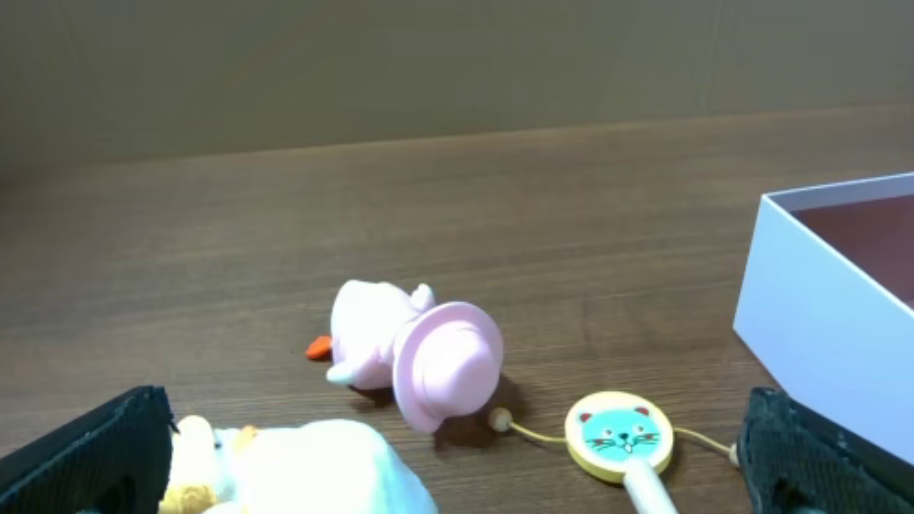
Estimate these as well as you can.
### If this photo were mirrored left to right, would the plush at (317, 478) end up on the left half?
No.

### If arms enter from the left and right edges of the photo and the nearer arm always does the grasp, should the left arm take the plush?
Yes.

